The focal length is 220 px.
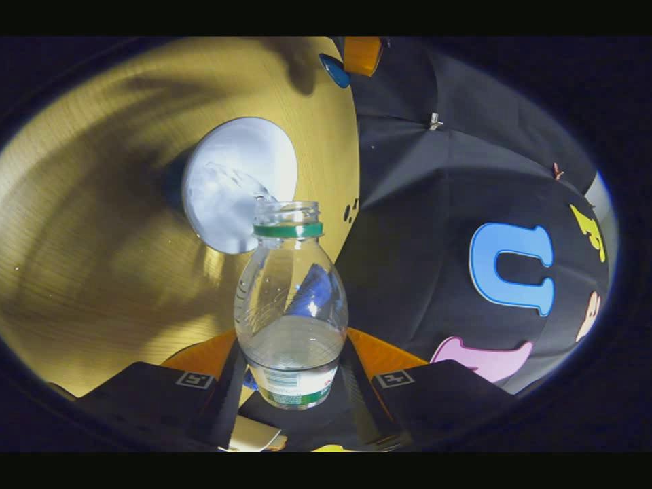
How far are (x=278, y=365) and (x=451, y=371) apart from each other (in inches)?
3.29

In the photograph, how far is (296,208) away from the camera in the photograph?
94mm

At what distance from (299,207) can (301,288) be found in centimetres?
4.0

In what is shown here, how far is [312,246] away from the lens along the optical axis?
0.103 meters

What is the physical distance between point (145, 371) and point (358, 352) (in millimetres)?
103

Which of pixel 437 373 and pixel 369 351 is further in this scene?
pixel 369 351

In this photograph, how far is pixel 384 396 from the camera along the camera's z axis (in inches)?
2.37

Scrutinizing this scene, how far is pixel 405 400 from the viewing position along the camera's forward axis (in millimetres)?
57

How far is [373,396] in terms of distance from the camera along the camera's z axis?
6.6cm

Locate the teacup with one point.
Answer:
[238,183]

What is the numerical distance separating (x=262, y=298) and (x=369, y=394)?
0.067m

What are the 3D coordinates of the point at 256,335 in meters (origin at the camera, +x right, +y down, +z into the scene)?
(-0.032, 0.049, 0.094)

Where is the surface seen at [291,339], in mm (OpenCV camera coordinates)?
(-15, 50, 94)

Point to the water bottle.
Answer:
(291, 305)

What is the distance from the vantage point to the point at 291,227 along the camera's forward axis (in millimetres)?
92

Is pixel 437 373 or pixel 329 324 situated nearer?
pixel 437 373

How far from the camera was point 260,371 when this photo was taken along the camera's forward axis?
98 mm

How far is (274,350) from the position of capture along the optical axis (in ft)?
0.306
